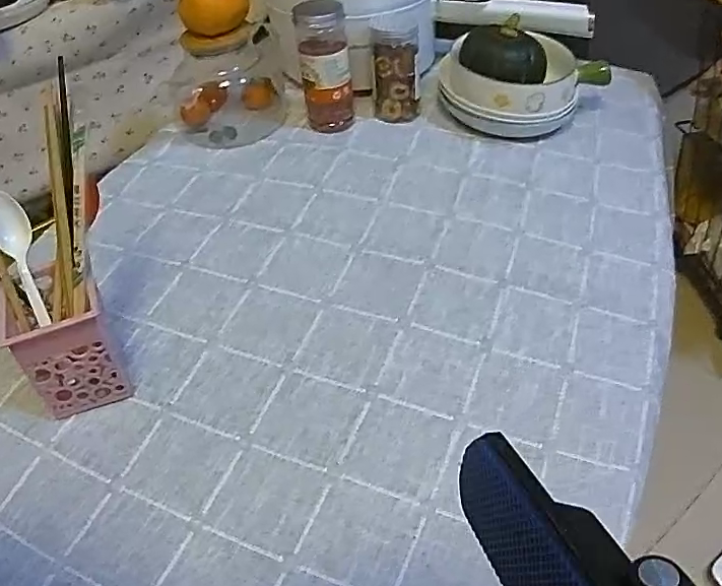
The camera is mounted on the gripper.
> Find the distance between pixel [469, 186] and the camera.
637 mm
> Pixel [432, 341] or pixel [375, 161], which one's closer?
Pixel [432, 341]
> Which of pixel [372, 104] and pixel [659, 334] is at the front, depth-wise?
Pixel [659, 334]
> How much farther than pixel [613, 226] is pixel [270, 4] from the camera?
128 mm
